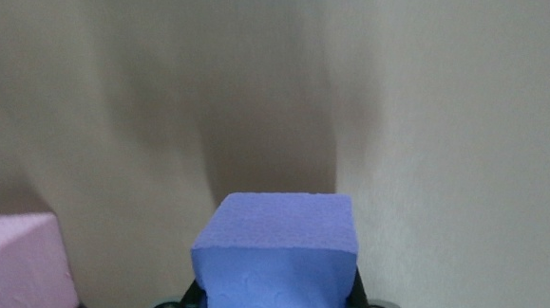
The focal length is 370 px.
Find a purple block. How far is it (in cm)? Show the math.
Position in the image: (275, 254)
Edges: (199, 285), (351, 285)
Apparent size = 351 - 199 = 152 px
Physical size ~ 5.4 cm
Depth = focal length * physical size / apparent size = 370 * 5.4 / 152 = 13.1 cm
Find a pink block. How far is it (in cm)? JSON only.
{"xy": [36, 291], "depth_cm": 20.2}
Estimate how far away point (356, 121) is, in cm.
19.5
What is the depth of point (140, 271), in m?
0.224
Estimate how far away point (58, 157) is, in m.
0.207
